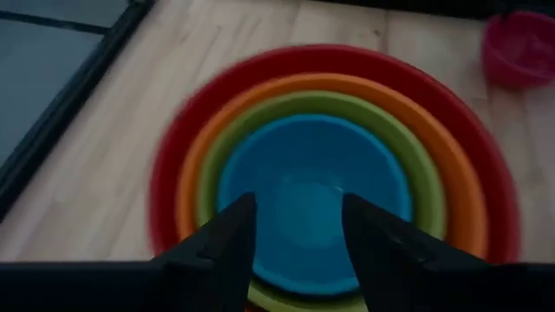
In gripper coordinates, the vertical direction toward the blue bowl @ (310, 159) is down.
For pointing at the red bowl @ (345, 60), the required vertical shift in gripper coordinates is up.
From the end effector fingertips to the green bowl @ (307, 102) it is 17.0 centimetres.
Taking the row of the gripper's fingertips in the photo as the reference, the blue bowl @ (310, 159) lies above it.
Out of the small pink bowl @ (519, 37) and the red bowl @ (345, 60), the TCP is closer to the red bowl.
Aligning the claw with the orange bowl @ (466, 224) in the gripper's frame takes 12.1 centimetres to the right and 5.5 centimetres down.
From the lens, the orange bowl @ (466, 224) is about 19.5 centimetres away.
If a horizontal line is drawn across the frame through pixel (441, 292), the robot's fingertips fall above it.
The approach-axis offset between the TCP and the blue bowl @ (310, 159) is 16.4 centimetres.
